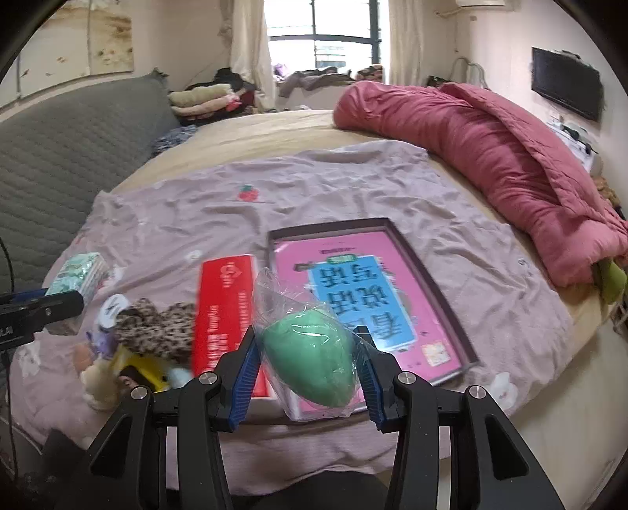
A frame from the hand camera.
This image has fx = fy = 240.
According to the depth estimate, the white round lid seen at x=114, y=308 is 22 centimetres from the camera.
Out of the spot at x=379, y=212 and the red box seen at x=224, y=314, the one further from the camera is the spot at x=379, y=212.
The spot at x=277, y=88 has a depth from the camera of 221 centimetres.
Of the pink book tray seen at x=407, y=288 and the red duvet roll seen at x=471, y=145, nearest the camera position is the pink book tray.
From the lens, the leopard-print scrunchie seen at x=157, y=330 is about 22 centimetres away.
